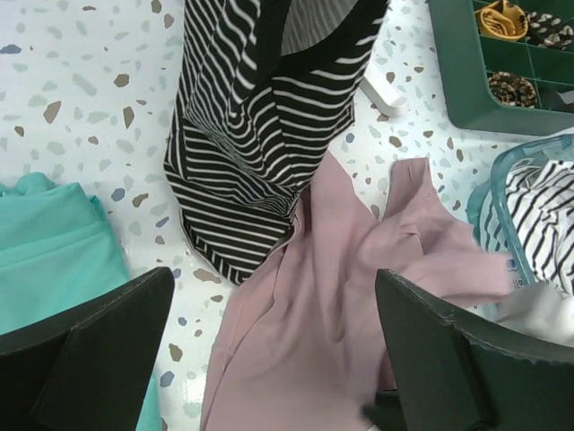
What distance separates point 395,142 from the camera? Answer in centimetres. 49.5 cm.
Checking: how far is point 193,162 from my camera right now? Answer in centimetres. 32.4 cm.
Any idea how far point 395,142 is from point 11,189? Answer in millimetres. 447 mm.
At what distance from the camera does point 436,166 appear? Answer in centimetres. 50.9 cm.
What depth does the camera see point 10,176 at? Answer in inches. 13.5 in.
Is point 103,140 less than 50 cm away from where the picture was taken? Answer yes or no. Yes.
